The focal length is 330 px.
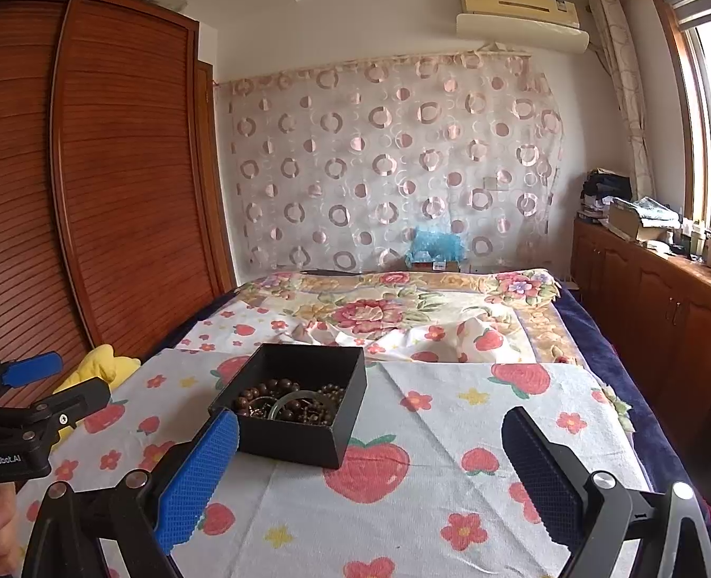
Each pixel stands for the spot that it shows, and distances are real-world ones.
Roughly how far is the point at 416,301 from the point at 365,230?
3.356 ft

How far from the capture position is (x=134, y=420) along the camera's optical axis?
0.335 metres

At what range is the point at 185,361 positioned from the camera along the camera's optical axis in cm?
47.1

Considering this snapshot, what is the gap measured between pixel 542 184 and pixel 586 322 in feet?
3.963

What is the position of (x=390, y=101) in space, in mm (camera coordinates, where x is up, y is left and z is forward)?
(1212, -210, 1847)

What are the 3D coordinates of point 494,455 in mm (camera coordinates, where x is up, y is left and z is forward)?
(-152, -129, 253)

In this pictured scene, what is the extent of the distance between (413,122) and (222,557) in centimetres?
217.6

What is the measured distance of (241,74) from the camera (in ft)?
6.348

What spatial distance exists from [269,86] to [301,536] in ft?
8.063

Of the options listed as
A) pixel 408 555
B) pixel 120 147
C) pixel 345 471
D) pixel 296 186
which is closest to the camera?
pixel 408 555

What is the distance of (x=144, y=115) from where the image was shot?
35.44 inches

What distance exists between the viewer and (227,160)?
2.172 m

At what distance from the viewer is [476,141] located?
5.972ft

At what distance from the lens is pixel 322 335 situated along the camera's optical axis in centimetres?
102.2

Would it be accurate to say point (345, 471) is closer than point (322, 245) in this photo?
Yes

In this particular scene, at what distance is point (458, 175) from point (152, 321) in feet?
6.143

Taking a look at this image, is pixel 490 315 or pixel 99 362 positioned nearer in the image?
pixel 99 362

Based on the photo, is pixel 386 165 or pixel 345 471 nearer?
pixel 345 471

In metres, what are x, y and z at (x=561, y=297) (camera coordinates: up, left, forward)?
(-0.018, -0.839, 1.143)

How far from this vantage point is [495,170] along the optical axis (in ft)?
6.073

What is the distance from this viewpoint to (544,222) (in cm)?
186.9

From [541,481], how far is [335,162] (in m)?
2.192

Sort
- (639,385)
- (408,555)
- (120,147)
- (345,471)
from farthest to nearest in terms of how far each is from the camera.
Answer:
(639,385)
(120,147)
(345,471)
(408,555)
